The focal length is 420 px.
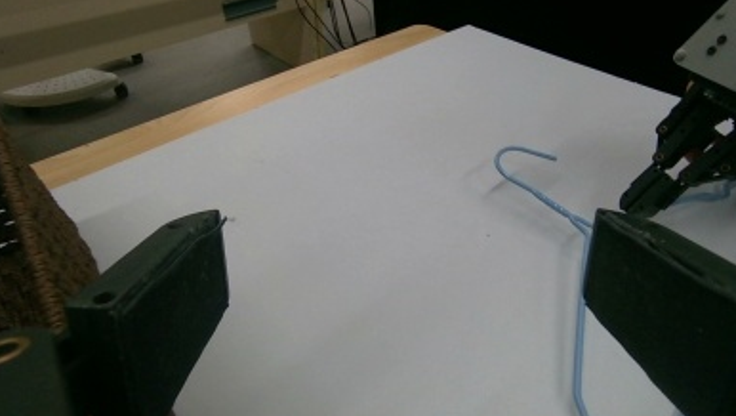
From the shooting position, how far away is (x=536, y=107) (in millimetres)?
481

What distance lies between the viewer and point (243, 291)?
30.2cm

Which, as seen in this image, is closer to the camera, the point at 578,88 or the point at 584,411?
the point at 584,411

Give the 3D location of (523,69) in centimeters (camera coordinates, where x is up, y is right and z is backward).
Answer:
(18.5, 20.8, -55.3)

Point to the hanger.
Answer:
(546,199)

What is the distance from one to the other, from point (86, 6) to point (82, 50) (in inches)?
4.90

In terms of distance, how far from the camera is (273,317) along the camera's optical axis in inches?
11.22

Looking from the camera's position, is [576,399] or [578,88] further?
[578,88]

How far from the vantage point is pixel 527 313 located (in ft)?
0.941

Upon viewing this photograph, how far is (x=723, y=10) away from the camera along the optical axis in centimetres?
26.1

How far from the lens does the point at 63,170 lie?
0.432 meters

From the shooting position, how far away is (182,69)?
185.6 cm

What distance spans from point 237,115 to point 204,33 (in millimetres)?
1075

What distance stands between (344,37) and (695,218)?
1.753m

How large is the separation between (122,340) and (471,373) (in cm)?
23.6

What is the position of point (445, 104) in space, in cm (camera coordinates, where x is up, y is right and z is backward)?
(12.3, 9.1, -49.1)

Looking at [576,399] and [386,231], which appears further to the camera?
[386,231]

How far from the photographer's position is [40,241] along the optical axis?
18.2 cm
